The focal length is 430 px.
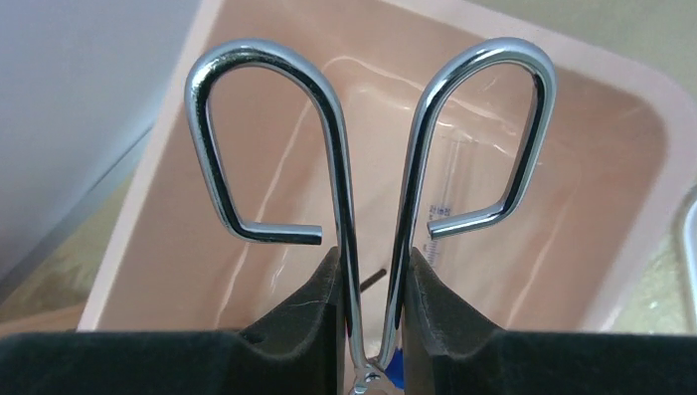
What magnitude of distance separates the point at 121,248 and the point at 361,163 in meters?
0.17

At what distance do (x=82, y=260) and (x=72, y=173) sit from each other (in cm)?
8.5

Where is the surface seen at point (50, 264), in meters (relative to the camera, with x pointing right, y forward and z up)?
(-0.284, 0.429, -0.064)

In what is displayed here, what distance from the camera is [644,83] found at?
0.494 feet

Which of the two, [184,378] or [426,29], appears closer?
[184,378]

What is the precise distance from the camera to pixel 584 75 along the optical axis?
0.532 ft

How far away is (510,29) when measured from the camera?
16.9 centimetres

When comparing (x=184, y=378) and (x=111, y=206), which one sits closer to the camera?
(x=184, y=378)

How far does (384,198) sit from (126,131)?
0.23m

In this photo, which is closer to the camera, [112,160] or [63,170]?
[63,170]

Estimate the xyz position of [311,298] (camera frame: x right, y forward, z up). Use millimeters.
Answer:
(-8, 98, -23)

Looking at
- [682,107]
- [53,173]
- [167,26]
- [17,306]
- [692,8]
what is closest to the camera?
[682,107]

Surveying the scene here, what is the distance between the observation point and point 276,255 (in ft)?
1.14

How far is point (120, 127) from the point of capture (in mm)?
380

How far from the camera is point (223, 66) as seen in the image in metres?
0.10

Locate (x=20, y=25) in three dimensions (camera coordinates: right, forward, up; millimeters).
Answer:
(-186, 261, 98)

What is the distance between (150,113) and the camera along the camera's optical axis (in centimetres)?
38.8

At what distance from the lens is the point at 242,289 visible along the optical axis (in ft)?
1.11

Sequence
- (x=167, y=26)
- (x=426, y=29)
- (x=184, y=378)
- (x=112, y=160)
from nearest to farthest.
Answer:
1. (x=184, y=378)
2. (x=426, y=29)
3. (x=167, y=26)
4. (x=112, y=160)

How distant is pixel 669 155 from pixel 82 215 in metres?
0.46

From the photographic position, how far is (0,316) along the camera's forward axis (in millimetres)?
446

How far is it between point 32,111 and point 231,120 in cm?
16.0

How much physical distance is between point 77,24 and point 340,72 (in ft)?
0.54
